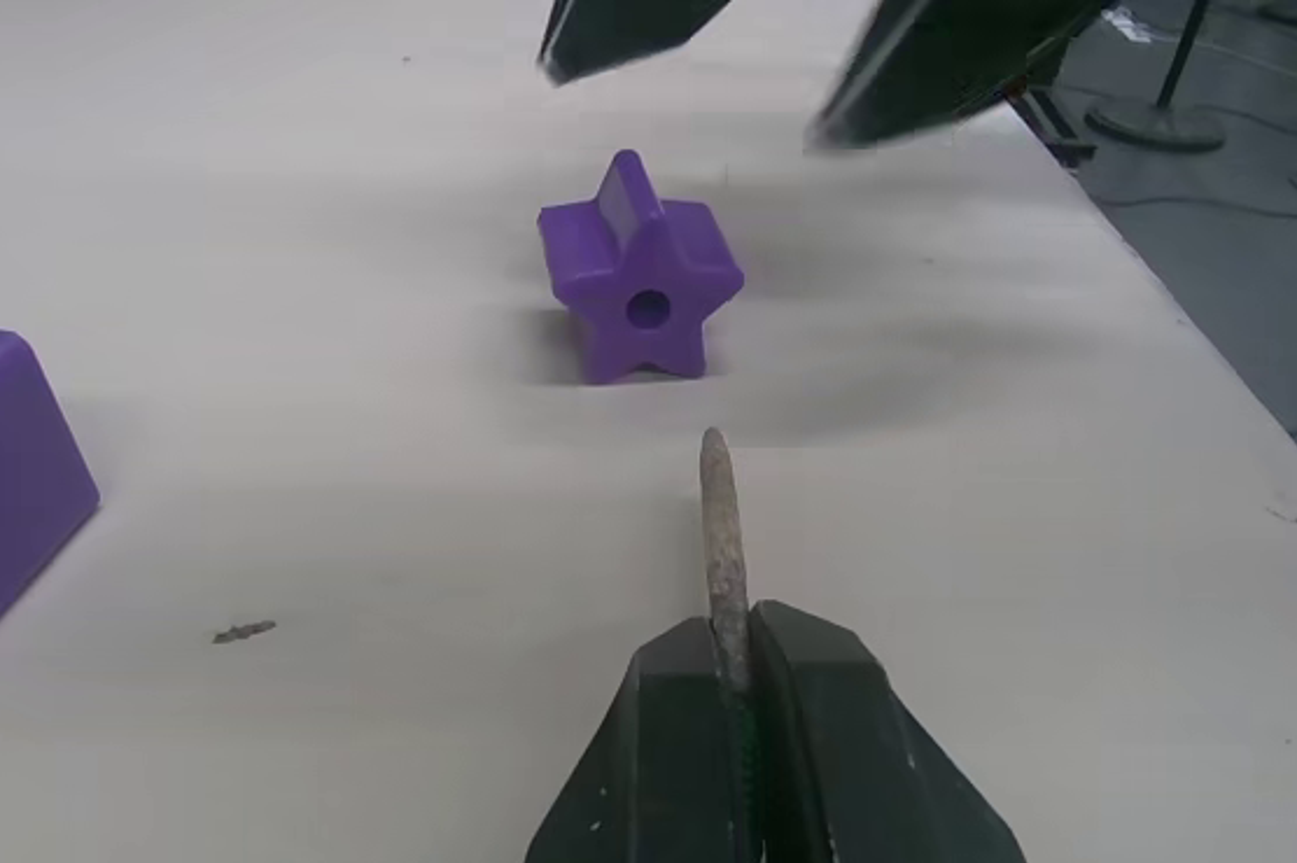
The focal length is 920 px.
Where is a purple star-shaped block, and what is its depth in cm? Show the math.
Position in the image: (645, 269)
Endpoints: (607, 174), (683, 377)
Size in pixels = sqrt((683 - 607)^2 + (377 - 174)^2) = 217 px
True size ≈ 3.9 cm
Distance from the camera = focal length * true size / size in pixels = 920 * 3.9 / 217 = 16.5 cm
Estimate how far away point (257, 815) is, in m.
0.10
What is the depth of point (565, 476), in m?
0.15
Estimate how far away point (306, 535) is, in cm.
13.4
